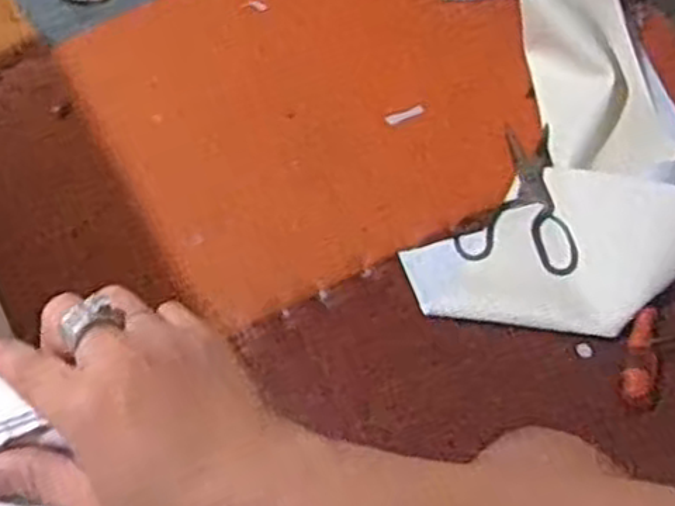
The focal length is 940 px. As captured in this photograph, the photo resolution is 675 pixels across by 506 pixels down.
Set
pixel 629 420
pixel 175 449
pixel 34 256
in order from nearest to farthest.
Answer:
pixel 175 449, pixel 629 420, pixel 34 256

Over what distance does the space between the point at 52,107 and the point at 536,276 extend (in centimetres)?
60.6

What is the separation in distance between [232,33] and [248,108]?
0.389 ft

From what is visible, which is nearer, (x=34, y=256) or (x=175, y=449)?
(x=175, y=449)

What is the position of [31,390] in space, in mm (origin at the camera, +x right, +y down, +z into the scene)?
(-131, 58, 396)

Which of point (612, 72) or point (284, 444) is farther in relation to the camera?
point (612, 72)

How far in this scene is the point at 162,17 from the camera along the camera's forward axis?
3.795 feet

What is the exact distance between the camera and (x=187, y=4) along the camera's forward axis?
1.175 m

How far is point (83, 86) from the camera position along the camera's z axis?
1.098 m

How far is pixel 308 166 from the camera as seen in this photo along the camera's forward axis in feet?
3.564

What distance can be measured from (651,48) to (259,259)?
53.6 centimetres

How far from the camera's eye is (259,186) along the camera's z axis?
1071mm

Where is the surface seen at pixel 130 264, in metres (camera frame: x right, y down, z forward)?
(-0.228, 0.013, 1.020)

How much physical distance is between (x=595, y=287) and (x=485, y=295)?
11.0 centimetres

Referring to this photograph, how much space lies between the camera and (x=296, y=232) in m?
1.043

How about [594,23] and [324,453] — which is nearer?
[324,453]

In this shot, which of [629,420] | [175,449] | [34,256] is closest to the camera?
[175,449]

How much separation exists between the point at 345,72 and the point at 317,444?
0.810m

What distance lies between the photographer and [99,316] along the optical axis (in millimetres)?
408

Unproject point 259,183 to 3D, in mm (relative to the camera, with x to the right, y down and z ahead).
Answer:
(-91, -80, 1073)

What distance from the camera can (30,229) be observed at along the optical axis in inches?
41.13

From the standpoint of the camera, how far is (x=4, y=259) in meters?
1.027

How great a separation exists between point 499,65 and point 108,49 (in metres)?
0.470
